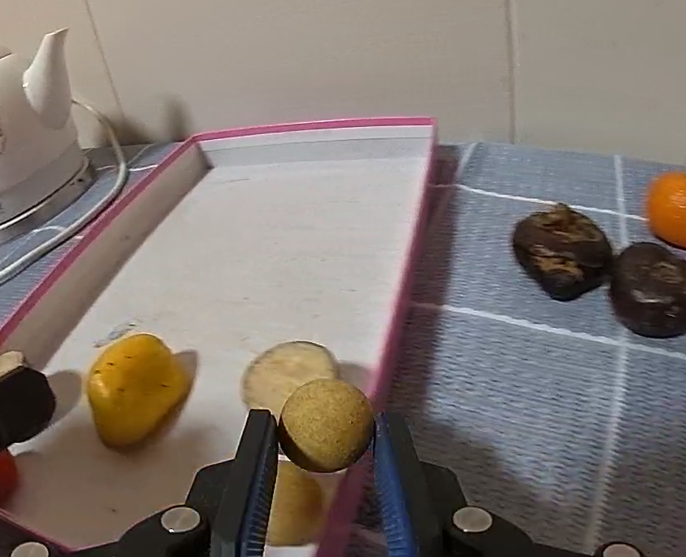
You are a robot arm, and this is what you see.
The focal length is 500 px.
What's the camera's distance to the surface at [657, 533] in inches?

4.6 inches or so.

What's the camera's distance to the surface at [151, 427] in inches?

6.9 inches or so.

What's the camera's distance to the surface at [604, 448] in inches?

5.8 inches or so.

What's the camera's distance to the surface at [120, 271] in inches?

11.0 inches or so.

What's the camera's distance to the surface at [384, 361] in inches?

6.4 inches or so.

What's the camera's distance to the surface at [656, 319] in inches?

6.7 inches or so.

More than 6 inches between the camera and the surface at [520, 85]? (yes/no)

yes

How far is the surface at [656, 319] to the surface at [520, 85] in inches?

I get 8.2 inches.

